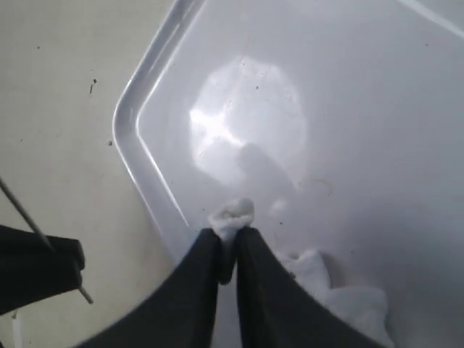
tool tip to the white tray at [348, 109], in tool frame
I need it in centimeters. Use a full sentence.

The move that takes the tool tip to the white tray at [348, 109], in its own frame, is 5.3 cm to the right, 3.7 cm up and 5.4 cm forward.

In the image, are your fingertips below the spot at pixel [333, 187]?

Yes.

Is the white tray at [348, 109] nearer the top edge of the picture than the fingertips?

Yes.

